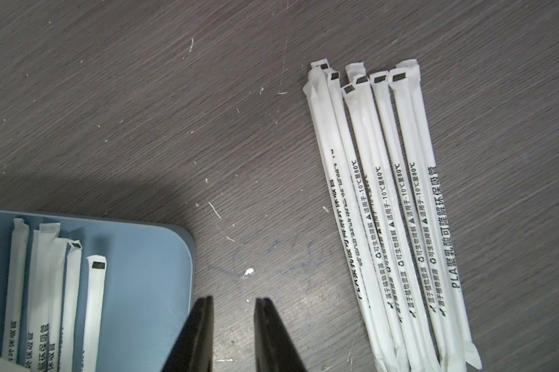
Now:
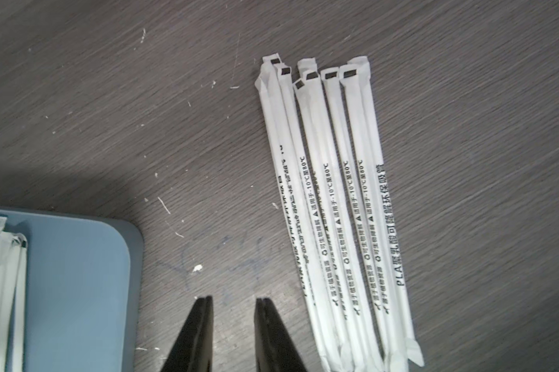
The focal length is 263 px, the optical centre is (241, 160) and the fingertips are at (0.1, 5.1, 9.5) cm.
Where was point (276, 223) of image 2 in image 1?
[327, 226]
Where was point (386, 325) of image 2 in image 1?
[442, 328]
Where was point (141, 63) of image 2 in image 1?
[190, 71]
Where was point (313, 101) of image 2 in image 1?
[362, 105]
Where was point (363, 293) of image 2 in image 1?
[418, 295]
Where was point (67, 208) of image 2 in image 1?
[120, 214]
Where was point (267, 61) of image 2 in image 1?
[316, 66]
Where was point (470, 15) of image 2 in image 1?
[520, 15]
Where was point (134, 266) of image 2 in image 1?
[193, 269]
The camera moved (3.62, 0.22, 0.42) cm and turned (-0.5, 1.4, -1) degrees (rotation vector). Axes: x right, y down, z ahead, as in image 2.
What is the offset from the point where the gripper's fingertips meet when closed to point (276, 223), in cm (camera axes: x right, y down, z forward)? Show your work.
Same point in image 1: (327, 226)
Lens distortion: small
Without the rotation = (327, 226) rotated by (0.5, -1.4, 1) degrees = (319, 224)
Shift in x = 319 - 276 = 43 px
Pixels from centre = 319 - 241 = 78 px
Depth = (focal length * move right - pixels from centre * move ahead) / shift = (263 * 3.62 - 78 * 0.42) / 43 = (952.06 - 32.76) / 43 = 919.3 / 43 = 21.4 cm
Right of the camera: about 2.9 cm
Down from the camera: about 4.8 cm
From the fingertips = (right, down, depth) - fingertips = (2.9, 4.8, 21.4) - (0.1, 5.1, 9.5) = (2.8, -0.3, 11.9) cm
Would the fingertips close on that exact spot? no
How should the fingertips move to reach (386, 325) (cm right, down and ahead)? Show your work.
Same point in image 1: (442, 328)
Lens distortion: small
Without the rotation = (442, 328) rotated by (0.5, -1.4, 1) degrees = (428, 325)
Shift in x = 428 - 386 = 42 px
Pixels from centre = 428 - 241 = 187 px
Depth = (focal length * move right - pixels from centre * move ahead) / shift = (263 * 3.62 - 187 * 0.42) / 42 = (952.06 - 78.54) / 42 = 873.52 / 42 = 20.8 cm
Right of the camera: about 11.5 cm
Down from the camera: about 12.3 cm
From the fingertips = (right, down, depth) - fingertips = (11.5, 12.3, 20.8) - (0.1, 5.1, 9.5) = (11.4, 7.2, 11.3) cm
Would the fingertips close on that exact spot? no
